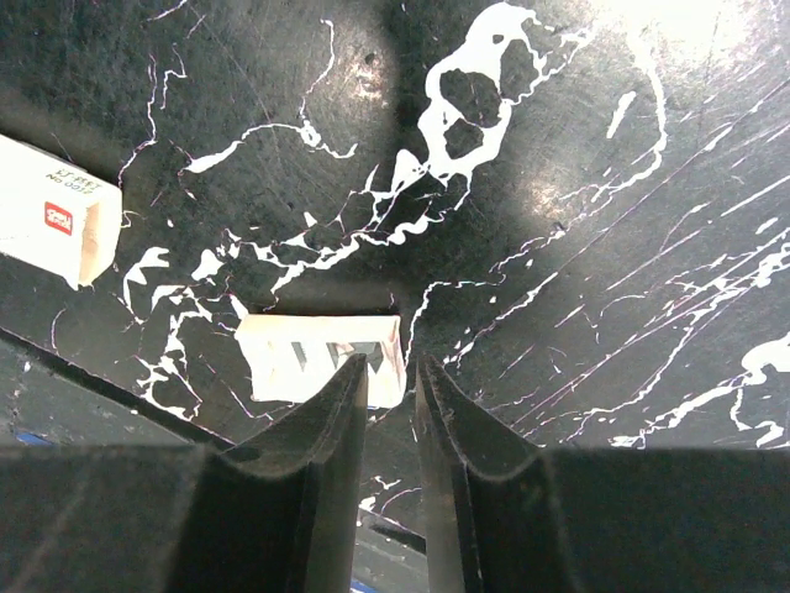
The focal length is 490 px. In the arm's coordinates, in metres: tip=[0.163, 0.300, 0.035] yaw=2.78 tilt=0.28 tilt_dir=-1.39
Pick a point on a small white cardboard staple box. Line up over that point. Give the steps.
Small white cardboard staple box: at (62, 213)
Going straight down, the gripper lands at: (394, 349)
Gap right in the picture: about -0.093 m
Gap up in the picture: about 0.044 m
Picture right, in the arm's axes = (cos(yaw), sin(yaw)) = (cos(2.78), sin(2.78)) = (-0.935, 0.354)
Picture up, in the arm's axes = (-sin(yaw), cos(yaw)) = (-0.354, -0.935)
Move = gap right * picture right + gap up * picture up = -0.093 * (-0.935, 0.354) + 0.044 * (-0.354, -0.935) = (0.071, -0.074) m
Goal = tip + move = (0.163, 0.300) + (0.071, -0.074) = (0.234, 0.226) m
Distance to move = sqrt(0.071^2 + (-0.074)^2) = 0.103 m
Lined up before the move (within 0.02 m)? 0.103 >= 0.02, so no
